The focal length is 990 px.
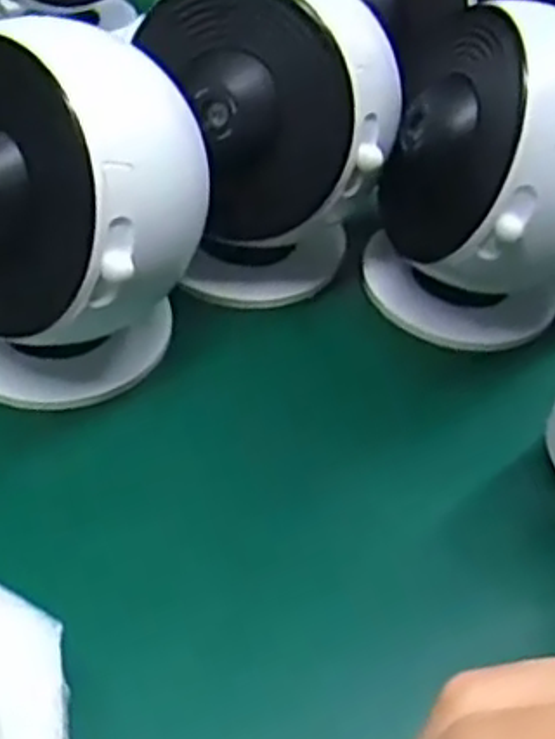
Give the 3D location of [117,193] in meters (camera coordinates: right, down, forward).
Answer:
(-0.048, -0.053, 0.297)

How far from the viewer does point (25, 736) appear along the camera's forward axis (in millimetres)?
242

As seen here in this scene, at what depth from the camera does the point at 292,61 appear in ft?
1.147

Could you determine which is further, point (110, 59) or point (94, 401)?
point (94, 401)

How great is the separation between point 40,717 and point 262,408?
157 millimetres

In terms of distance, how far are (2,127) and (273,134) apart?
0.100 meters

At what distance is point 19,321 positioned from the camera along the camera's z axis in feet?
1.060

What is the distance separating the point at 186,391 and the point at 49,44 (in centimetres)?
13.6

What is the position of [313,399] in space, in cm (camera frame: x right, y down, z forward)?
(1.4, 1.2, 38.2)

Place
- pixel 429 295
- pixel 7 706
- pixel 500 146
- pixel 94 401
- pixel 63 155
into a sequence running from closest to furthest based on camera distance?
pixel 7 706 → pixel 63 155 → pixel 500 146 → pixel 94 401 → pixel 429 295

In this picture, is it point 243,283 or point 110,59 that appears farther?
point 243,283

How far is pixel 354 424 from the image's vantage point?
374 mm

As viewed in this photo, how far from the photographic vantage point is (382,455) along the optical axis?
14.29 inches

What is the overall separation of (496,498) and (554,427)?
0.104ft

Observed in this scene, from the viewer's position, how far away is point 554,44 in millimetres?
364

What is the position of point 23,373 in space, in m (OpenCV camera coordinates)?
(-0.094, 0.001, 0.368)

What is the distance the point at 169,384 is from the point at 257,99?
0.365 ft

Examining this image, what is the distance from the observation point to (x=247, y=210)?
373mm

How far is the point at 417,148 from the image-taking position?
362 millimetres

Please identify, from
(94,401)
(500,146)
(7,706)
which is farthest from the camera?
(94,401)

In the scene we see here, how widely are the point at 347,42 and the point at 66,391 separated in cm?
16.2

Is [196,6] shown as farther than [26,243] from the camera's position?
Yes

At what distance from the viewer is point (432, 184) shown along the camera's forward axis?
35.8 centimetres
